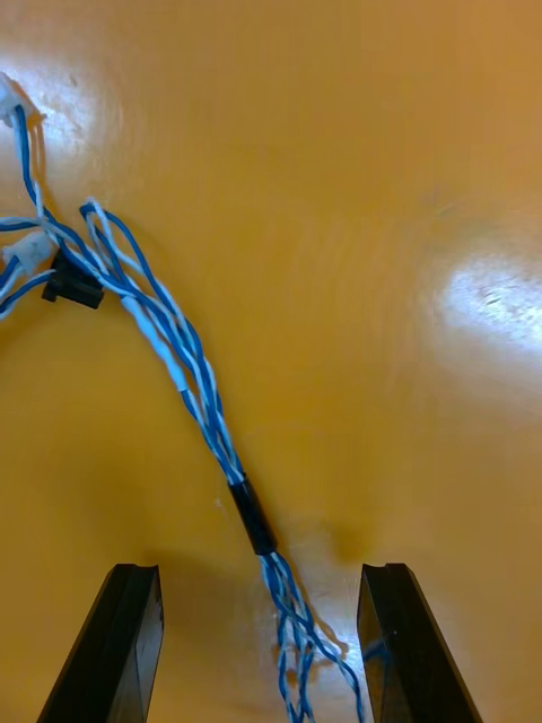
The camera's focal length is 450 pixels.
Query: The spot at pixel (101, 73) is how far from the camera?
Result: Somewhere near 86mm.
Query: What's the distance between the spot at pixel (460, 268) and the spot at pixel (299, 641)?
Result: Looks like 101mm.
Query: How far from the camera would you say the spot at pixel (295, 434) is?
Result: Somewhere near 103mm.
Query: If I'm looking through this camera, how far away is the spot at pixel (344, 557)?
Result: About 111mm.
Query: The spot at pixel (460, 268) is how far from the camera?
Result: The camera is 97mm from the spot at pixel (460, 268).
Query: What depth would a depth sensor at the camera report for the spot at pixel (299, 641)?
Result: Depth: 116mm.
